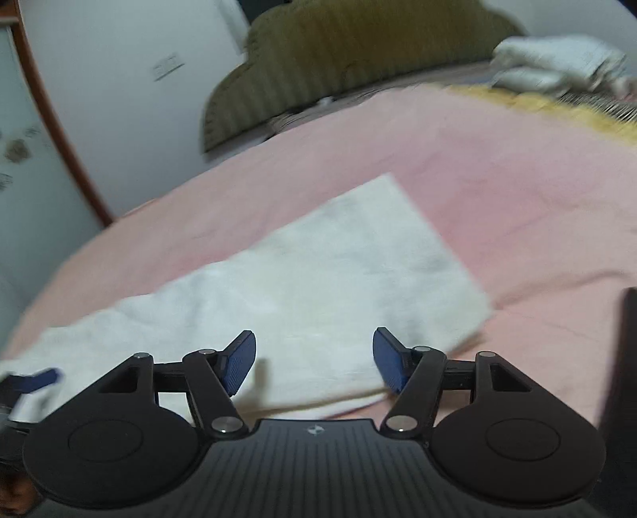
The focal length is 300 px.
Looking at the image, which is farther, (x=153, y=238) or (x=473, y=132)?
(x=153, y=238)

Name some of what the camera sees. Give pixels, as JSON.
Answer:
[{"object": "pants", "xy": [319, 279]}]

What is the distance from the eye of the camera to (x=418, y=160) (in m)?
0.30

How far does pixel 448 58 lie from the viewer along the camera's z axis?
120.3 centimetres

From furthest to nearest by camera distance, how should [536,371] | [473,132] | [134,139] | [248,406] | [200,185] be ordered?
[134,139]
[200,185]
[473,132]
[248,406]
[536,371]

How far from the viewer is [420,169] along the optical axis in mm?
279

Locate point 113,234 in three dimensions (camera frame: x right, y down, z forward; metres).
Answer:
(-0.521, -0.093, 0.634)

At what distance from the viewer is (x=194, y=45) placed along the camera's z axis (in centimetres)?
107.7

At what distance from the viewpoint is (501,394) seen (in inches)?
2.38

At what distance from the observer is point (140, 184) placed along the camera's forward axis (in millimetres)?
1435

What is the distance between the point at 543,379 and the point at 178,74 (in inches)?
65.75

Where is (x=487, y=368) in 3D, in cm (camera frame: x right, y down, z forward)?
(5.3, 3.0, 7.8)

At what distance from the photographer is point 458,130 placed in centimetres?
33.3

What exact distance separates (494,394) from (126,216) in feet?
2.93

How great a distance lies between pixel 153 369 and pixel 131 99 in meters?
1.70

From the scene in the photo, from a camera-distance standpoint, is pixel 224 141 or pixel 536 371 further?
pixel 224 141

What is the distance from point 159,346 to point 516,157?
36.3 centimetres

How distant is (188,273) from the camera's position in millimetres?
291
